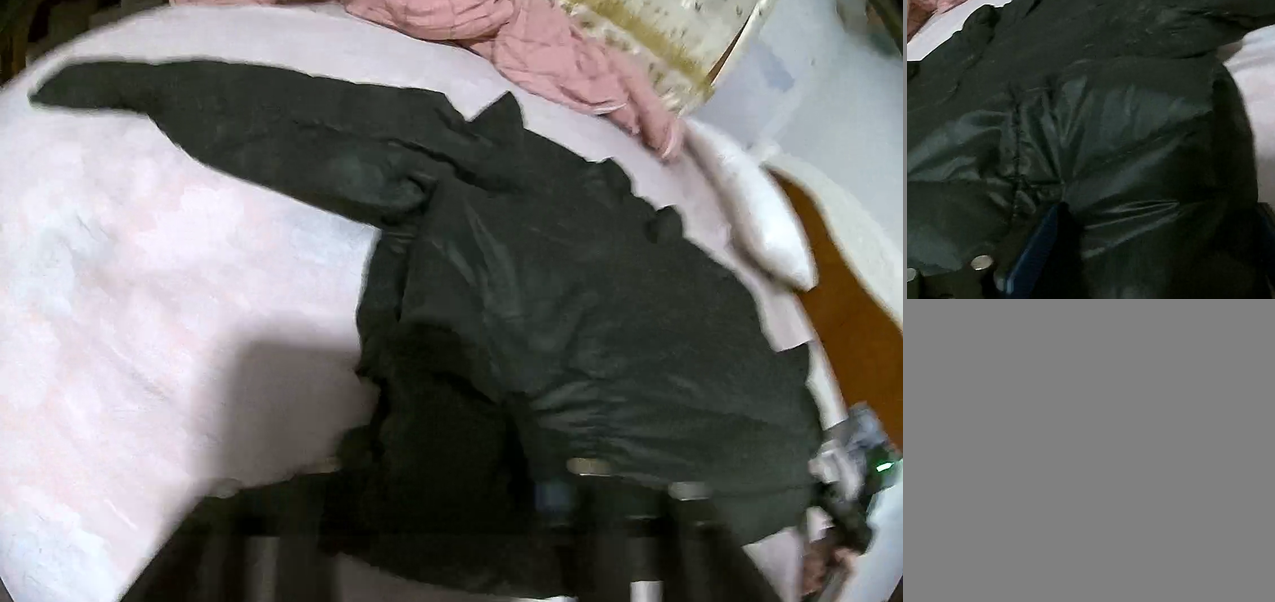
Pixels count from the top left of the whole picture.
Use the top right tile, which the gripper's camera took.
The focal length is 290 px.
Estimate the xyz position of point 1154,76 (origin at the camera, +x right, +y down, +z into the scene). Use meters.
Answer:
(0.031, -0.036, 0.137)

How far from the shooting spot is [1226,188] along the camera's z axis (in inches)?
4.20

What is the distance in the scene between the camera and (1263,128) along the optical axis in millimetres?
129

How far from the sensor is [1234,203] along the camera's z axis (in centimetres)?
10.4

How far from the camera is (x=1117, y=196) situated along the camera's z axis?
0.11 m

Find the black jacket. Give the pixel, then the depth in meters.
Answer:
(1072,103), 0.154 meters

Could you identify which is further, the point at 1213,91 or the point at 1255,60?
the point at 1255,60

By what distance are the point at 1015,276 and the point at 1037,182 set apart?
85 mm

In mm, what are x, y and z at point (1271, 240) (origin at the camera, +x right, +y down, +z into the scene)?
(60, 33, 81)

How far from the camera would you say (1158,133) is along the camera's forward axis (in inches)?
4.69

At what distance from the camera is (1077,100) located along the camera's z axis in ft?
0.50

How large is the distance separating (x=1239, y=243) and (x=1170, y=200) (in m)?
0.03

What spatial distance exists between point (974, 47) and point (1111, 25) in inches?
9.53

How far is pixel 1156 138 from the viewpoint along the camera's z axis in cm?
11.7

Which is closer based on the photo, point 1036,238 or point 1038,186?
point 1036,238

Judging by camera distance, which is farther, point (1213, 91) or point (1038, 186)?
point (1038, 186)

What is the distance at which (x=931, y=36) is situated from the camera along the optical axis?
734 millimetres

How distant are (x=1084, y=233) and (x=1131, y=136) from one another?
0.05 meters
